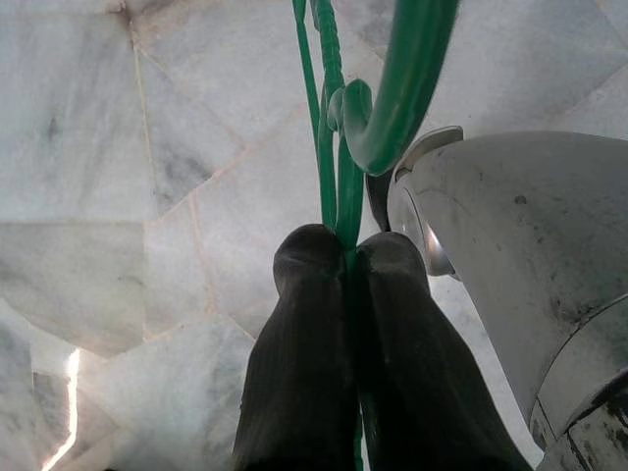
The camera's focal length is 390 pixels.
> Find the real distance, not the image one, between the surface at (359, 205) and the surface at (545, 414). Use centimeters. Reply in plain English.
The estimated distance from the surface at (545, 414) to the surface at (359, 205) is 8.4 cm.
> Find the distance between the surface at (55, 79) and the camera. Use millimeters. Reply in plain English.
From the viewpoint of this photo, the surface at (55, 79) is 619 mm away.
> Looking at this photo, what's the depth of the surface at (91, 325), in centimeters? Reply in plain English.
The surface at (91, 325) lies at roughly 73.5 cm from the camera.
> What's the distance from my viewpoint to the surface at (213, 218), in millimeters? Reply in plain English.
The surface at (213, 218) sits 650 mm from the camera.
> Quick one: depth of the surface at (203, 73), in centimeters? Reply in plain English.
The distance from the camera to the surface at (203, 73) is 59.5 cm.
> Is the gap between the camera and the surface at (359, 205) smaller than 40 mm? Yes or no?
no
